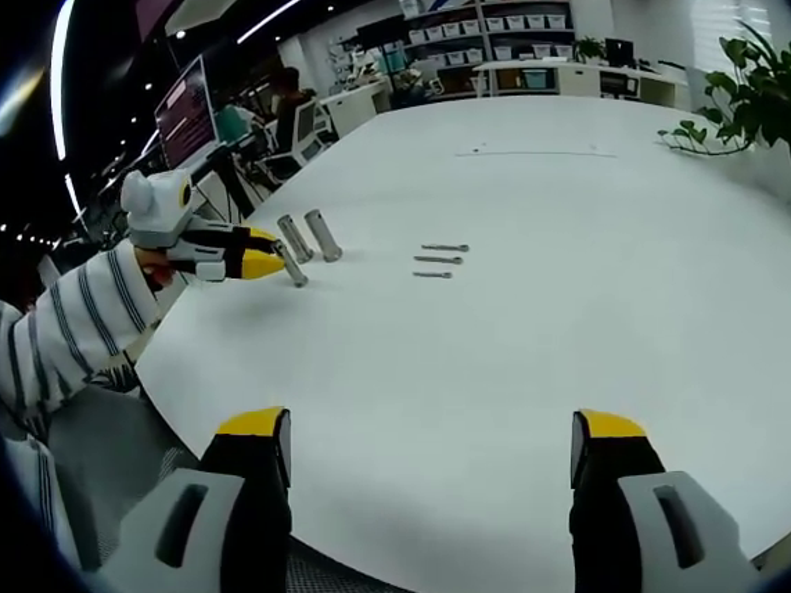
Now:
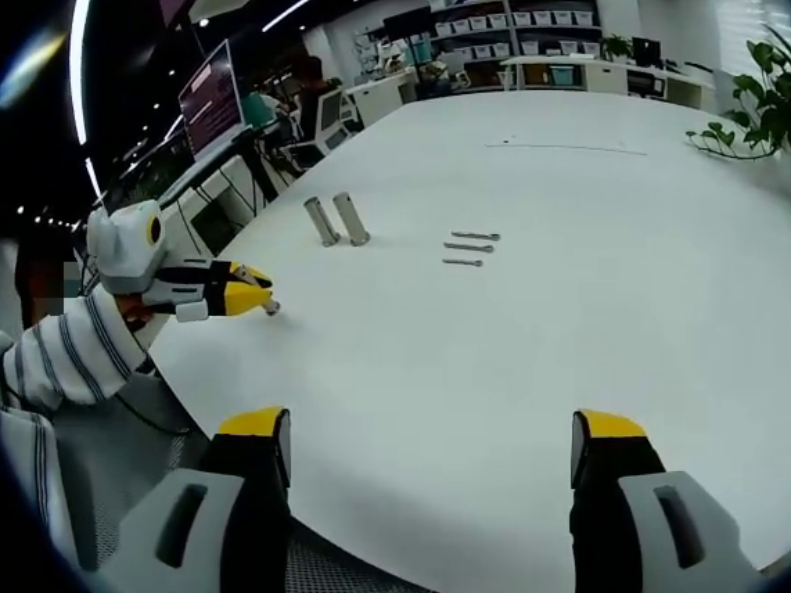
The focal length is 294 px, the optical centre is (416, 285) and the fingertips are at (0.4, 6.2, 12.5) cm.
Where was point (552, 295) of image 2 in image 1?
[523, 302]
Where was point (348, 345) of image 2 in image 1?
[326, 358]
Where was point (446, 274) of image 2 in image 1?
[418, 286]
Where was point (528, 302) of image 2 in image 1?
[499, 310]
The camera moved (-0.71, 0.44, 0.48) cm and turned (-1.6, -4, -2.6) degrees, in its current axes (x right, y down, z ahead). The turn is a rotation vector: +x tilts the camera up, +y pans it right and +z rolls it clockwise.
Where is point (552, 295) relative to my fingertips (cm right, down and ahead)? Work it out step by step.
In image 1: (523, 302)
Lens distortion: small
With the camera's turn undone = (523, 302) rotated by (1.6, 4, 2.6) degrees = (546, 300)
Disparity in x = 546 − 552 = -6 px, too small to triangulate
Estimated depth ≈ 22.1 cm
Right of the camera ≈ 11.0 cm
Down from the camera ≈ 0.9 cm
Offset = (right, down, depth) − fingertips = (11.0, 0.9, 22.1) − (0.4, 6.2, 12.5) = (10.6, -5.3, 9.6) cm
Would the fingertips close on that exact spot? no
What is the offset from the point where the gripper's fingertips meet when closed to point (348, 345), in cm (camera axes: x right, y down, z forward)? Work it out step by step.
In image 1: (326, 358)
Lens distortion: small
With the camera's turn undone = (326, 358) rotated by (1.6, 4, 2.6) degrees = (346, 344)
Disparity in x = 346 − 348 = -2 px, too small to triangulate
Estimated depth ≈ 24.3 cm
Right of the camera ≈ -5.8 cm
Down from the camera ≈ 5.2 cm
Offset = (right, down, depth) − fingertips = (-5.8, 5.2, 24.3) − (0.4, 6.2, 12.5) = (-6.2, -1.0, 11.8) cm
Would the fingertips close on that exact spot? no
